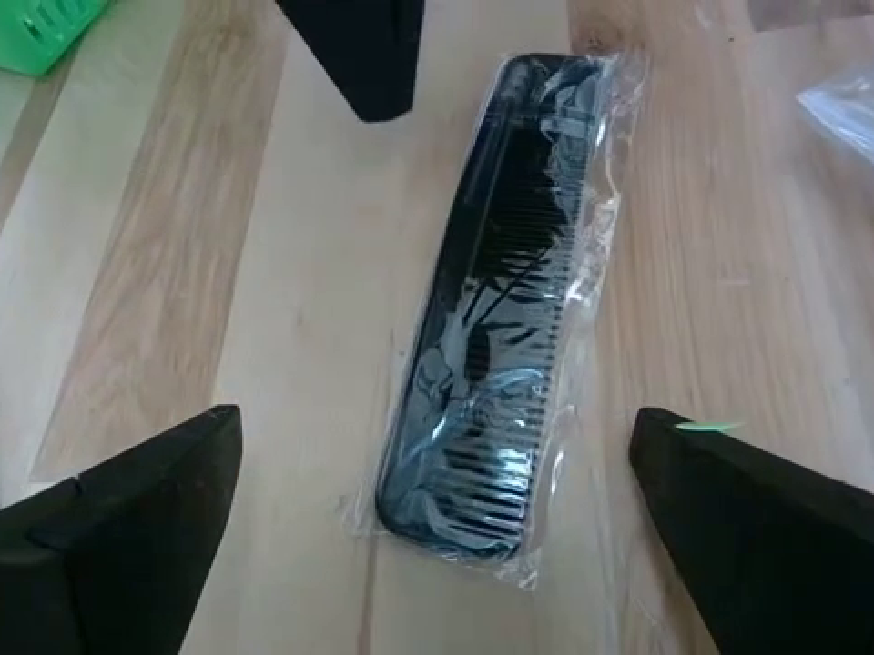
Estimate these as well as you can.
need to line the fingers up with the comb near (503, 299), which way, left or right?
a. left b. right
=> b. right
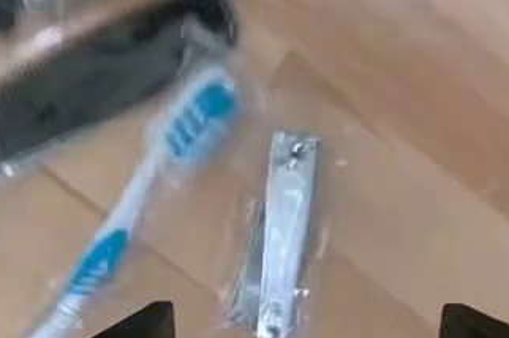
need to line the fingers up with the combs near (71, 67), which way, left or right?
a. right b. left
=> b. left
